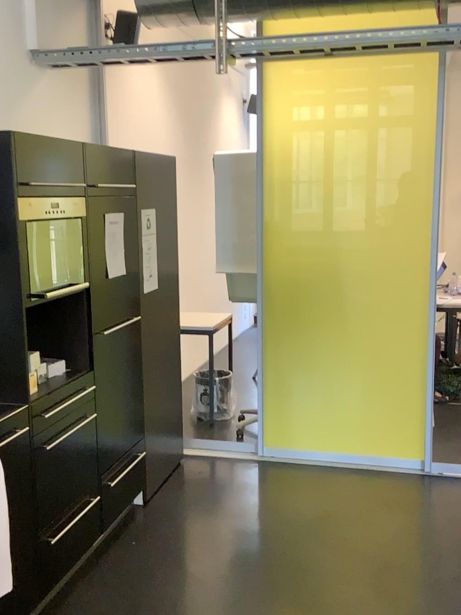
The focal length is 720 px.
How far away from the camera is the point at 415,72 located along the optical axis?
157 inches

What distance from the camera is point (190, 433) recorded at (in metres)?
4.61

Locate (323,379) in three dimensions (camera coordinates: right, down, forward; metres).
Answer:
(0.57, 0.44, 4.45)

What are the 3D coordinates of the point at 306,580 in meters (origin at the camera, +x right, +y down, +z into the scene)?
(0.33, 1.17, 3.10)

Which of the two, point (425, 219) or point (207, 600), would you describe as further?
point (425, 219)

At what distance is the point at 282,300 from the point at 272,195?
25.3 inches

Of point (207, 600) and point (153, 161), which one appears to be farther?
point (153, 161)

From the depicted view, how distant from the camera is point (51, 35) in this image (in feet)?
13.3

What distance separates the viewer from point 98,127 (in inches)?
177

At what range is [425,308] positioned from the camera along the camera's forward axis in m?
4.23

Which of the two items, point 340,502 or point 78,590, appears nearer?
point 78,590

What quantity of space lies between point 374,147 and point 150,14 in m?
1.44

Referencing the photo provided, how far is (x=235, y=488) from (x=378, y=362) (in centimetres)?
114

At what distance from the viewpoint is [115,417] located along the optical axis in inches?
141

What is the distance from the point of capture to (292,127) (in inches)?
167

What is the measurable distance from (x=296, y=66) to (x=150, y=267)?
1461 mm

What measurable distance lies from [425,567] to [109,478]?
1504 millimetres

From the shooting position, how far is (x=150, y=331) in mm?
3853

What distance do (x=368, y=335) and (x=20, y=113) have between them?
7.58 feet

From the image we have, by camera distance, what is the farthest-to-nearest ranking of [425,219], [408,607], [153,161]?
[425,219] > [153,161] > [408,607]

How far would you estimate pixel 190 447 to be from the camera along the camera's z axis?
460 cm

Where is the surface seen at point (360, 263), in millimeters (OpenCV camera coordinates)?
(771, -259, 4274)

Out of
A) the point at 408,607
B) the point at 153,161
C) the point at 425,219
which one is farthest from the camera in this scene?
the point at 425,219
